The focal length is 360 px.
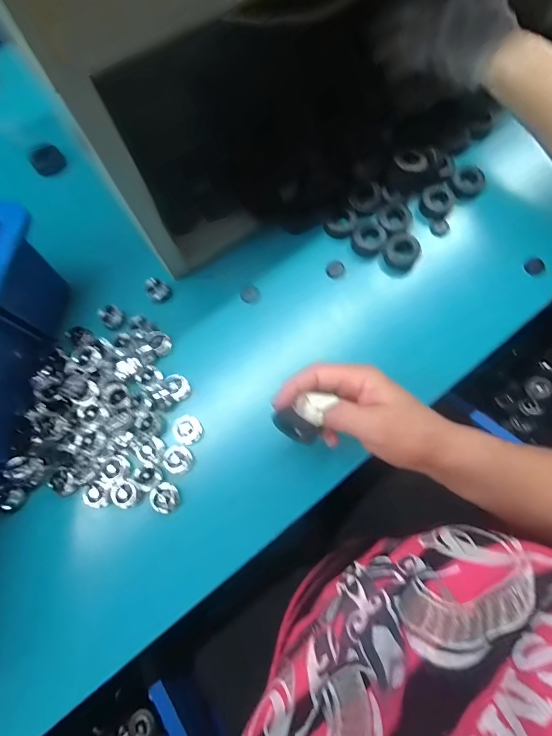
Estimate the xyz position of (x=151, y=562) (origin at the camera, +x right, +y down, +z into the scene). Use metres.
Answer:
(-0.117, 0.182, 0.340)

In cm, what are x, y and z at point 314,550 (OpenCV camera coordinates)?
(5.5, 26.2, 51.9)

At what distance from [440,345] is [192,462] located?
286 millimetres

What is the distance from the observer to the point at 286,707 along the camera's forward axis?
0.783 ft

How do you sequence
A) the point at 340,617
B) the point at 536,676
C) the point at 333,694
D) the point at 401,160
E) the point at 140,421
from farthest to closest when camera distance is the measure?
1. the point at 401,160
2. the point at 140,421
3. the point at 340,617
4. the point at 333,694
5. the point at 536,676

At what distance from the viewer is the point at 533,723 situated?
15.2 centimetres

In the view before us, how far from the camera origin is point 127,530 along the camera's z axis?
346mm

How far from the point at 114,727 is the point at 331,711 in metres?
0.43

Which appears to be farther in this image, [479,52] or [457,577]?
[479,52]

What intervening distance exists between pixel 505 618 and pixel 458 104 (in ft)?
1.66

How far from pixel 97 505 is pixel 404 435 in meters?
0.28

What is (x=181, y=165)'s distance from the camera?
383mm

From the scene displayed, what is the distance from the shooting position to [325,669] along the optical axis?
25.1cm

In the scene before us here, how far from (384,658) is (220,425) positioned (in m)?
0.22

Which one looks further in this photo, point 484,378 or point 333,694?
point 484,378

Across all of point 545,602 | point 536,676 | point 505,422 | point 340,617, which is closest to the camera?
point 536,676

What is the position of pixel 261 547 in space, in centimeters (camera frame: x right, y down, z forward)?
(-1.3, 16.1, 32.5)

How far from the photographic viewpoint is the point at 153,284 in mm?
394

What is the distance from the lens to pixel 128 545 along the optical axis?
347 mm

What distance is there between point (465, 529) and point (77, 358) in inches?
14.77

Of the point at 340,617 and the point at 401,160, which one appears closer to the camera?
the point at 340,617

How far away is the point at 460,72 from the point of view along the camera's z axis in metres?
0.41

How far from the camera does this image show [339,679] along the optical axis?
234mm
